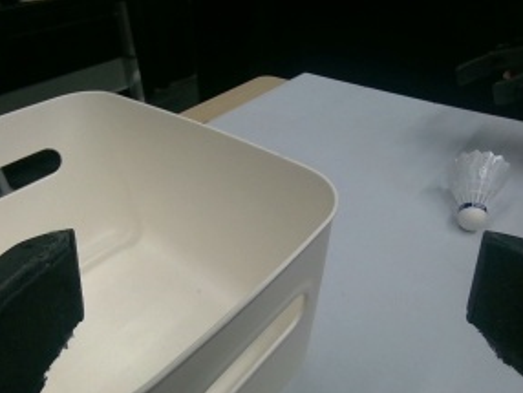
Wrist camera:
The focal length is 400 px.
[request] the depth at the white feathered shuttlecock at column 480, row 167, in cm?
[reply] The white feathered shuttlecock at column 480, row 167 sits about 40.6 centimetres away.
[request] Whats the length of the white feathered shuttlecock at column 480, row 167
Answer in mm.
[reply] 80 millimetres or so.
